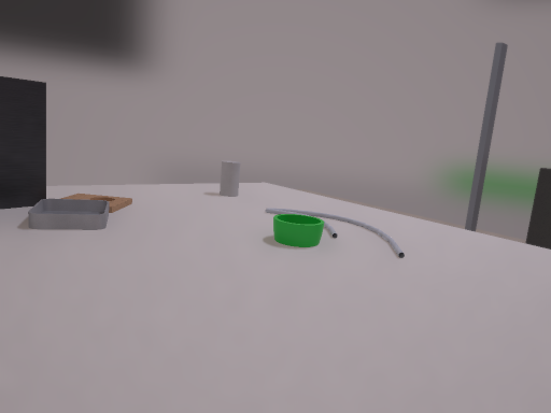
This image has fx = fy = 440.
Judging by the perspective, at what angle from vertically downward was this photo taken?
80 degrees
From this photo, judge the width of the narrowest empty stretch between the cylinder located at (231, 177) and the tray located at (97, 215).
24.1 cm
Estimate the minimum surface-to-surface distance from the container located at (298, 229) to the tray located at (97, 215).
17.7 cm
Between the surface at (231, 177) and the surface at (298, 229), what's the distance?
30.8 cm
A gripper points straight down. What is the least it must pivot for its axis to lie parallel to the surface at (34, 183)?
0 degrees
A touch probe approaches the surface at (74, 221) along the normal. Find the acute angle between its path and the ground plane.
0 degrees
